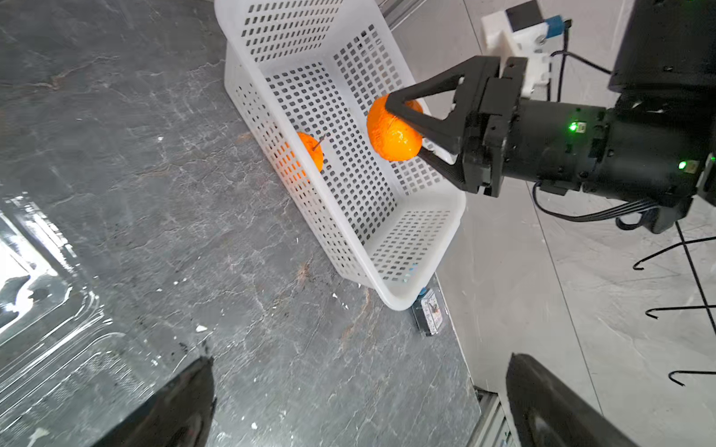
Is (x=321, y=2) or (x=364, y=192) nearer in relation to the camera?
(x=321, y=2)

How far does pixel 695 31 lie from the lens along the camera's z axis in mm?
151

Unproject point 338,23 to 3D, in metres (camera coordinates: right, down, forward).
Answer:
(-0.027, -0.272, 0.422)

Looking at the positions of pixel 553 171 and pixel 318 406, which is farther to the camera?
pixel 318 406

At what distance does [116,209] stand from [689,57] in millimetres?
408

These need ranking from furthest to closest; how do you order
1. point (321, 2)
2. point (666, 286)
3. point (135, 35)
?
point (666, 286)
point (321, 2)
point (135, 35)

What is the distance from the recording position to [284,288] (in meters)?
0.35

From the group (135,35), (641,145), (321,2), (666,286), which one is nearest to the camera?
(641,145)

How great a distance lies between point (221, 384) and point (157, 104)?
0.26 m

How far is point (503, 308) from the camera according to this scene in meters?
0.57

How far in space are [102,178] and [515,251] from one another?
57.0 cm

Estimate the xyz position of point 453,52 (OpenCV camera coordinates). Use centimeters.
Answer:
(16.4, -27.6, 49.8)

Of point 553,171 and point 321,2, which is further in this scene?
point 321,2

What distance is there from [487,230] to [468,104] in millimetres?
399

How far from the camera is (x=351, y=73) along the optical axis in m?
0.47

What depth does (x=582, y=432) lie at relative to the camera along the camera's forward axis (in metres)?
0.07

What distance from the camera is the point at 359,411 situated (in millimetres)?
394

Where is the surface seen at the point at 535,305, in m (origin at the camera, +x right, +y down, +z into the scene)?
(0.314, 0.134, 0.533)

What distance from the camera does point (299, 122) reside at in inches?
16.11

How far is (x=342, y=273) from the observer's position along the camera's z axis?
0.39 meters

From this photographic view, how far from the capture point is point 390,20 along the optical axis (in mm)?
533

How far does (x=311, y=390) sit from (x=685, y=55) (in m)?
0.40

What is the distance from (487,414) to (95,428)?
60.3 centimetres
